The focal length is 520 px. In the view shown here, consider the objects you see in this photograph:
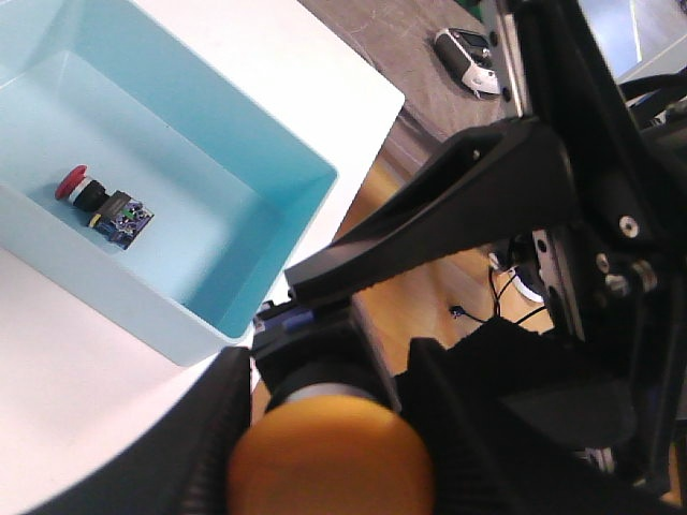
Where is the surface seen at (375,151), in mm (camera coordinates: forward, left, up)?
(831, -49, 130)

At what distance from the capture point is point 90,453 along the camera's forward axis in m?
0.398

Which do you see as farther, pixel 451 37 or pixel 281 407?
pixel 451 37

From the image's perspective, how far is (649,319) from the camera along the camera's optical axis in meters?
0.128

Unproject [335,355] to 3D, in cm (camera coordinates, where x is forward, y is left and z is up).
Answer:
(12.5, 0.2, -2.9)

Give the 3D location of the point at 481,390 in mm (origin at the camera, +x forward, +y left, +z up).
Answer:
(98, -25, -29)

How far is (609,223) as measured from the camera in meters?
0.125

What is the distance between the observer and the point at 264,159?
584 mm

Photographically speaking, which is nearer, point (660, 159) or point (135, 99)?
point (660, 159)

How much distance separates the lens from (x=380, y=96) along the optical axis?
3.016 ft

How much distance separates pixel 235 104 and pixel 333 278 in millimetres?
443

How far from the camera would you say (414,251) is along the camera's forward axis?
0.140 meters

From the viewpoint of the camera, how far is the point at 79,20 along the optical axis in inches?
20.72

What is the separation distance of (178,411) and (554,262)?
0.105 meters

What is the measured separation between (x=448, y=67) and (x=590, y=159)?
109.2 cm

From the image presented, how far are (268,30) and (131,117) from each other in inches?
13.24

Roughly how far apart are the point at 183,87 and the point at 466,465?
1.765ft

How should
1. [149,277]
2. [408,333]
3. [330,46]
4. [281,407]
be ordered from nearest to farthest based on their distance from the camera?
[281,407] → [149,277] → [330,46] → [408,333]

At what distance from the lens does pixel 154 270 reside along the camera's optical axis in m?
0.503

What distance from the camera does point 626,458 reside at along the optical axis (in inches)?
5.69

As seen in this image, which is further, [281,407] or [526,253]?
[526,253]

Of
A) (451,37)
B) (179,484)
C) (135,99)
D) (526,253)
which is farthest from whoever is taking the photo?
(451,37)

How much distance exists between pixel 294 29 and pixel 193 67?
37.4cm
